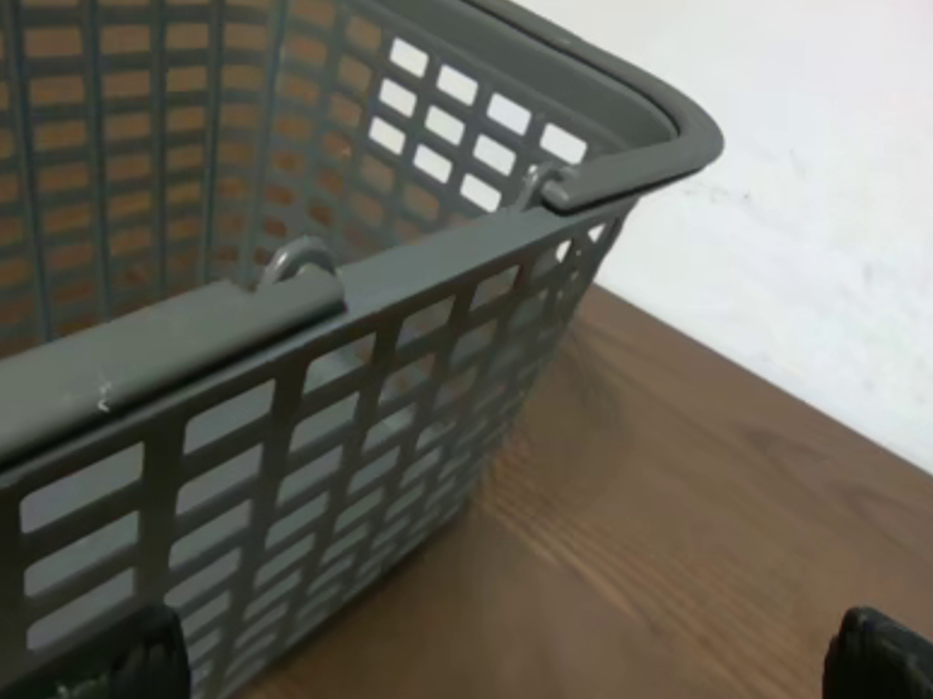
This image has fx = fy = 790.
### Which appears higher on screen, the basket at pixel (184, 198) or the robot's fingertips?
The basket at pixel (184, 198)

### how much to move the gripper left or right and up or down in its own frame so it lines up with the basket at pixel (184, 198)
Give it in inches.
Left by 7.5 inches, down by 1.6 inches

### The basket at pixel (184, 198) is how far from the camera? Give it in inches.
18.6 inches

